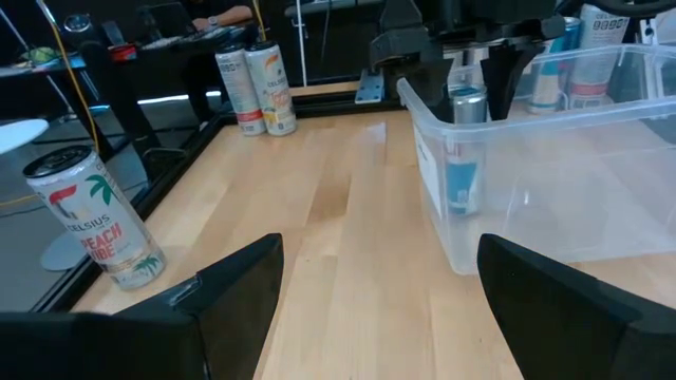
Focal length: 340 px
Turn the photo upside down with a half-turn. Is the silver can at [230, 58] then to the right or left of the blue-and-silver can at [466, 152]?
right
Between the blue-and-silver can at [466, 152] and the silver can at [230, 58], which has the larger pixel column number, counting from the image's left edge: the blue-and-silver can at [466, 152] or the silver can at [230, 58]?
the blue-and-silver can
